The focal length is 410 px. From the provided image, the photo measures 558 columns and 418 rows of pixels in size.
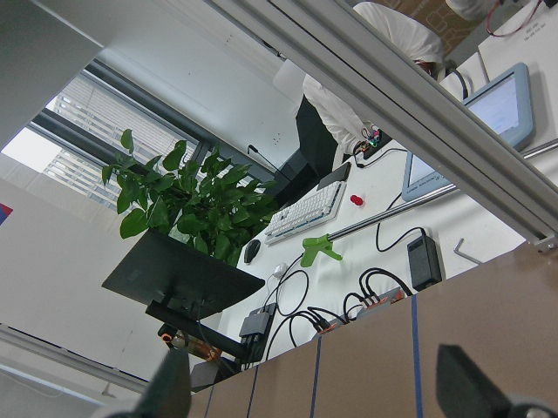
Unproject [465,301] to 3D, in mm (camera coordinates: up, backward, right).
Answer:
(-127, -554, 252)

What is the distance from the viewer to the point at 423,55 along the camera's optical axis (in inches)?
51.96

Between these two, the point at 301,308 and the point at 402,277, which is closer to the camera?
the point at 402,277

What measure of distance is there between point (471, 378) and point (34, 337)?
1.287m

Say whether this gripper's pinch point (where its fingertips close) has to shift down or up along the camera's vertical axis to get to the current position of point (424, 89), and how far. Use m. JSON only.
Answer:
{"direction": "up", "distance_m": 0.166}

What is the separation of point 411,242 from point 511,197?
359 millimetres

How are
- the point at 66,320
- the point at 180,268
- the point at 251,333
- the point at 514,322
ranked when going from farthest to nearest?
the point at 66,320
the point at 251,333
the point at 180,268
the point at 514,322

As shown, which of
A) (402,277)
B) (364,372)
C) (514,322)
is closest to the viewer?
(514,322)

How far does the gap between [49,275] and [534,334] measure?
95.59 inches

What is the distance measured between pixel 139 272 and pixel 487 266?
0.849 metres

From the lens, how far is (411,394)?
1.812ft

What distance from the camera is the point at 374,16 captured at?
137.2 cm

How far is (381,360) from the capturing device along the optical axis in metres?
0.633

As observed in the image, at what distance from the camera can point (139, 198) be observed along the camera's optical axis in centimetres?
291.1

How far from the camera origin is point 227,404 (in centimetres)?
98.7

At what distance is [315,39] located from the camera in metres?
0.350

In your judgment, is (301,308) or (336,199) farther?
(336,199)

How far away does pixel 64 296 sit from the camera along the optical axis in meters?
2.268

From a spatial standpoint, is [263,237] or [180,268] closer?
[180,268]

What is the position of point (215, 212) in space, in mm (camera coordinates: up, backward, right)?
(-22, -2967, -476)

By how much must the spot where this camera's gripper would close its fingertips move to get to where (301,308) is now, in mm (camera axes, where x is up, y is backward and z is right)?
(-207, -915, 42)

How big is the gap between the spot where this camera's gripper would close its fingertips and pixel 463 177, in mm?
335

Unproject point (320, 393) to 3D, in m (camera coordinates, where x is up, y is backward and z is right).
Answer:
(-0.326, -0.716, 0.070)

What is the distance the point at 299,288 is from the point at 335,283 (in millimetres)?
171

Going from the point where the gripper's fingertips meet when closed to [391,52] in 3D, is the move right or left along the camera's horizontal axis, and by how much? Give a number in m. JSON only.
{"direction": "right", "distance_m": 0.084}

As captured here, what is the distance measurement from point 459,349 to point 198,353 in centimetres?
133.2

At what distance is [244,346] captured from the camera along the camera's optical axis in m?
1.193
